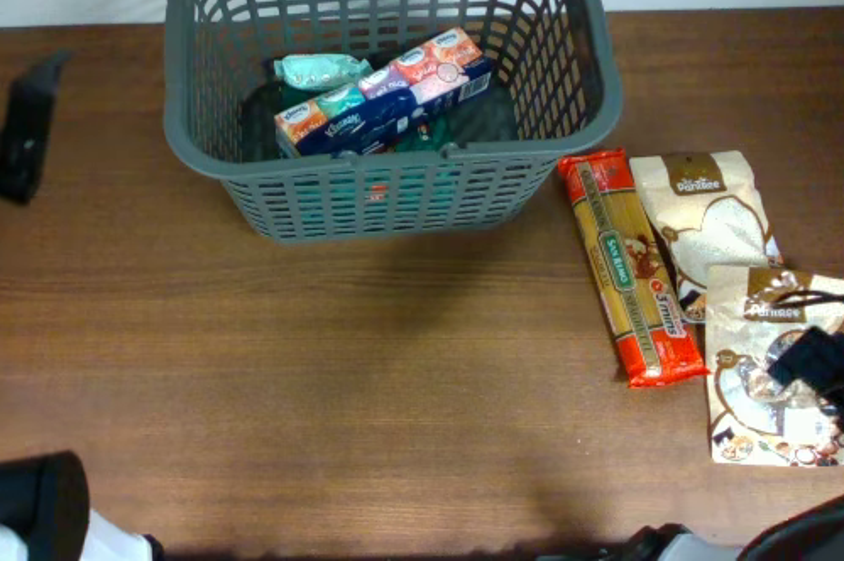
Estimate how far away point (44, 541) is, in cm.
44.1
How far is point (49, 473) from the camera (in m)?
0.467
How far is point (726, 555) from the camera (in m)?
0.581
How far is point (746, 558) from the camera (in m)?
0.490
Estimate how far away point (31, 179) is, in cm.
40.2
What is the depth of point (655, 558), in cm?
68.9
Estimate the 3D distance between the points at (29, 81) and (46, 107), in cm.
2.3
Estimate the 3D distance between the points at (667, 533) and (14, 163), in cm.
63.7
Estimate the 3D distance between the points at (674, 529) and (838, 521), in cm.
30.0
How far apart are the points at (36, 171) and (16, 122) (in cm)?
2.7
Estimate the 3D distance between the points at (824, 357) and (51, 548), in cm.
65.8
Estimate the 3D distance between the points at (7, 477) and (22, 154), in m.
0.206
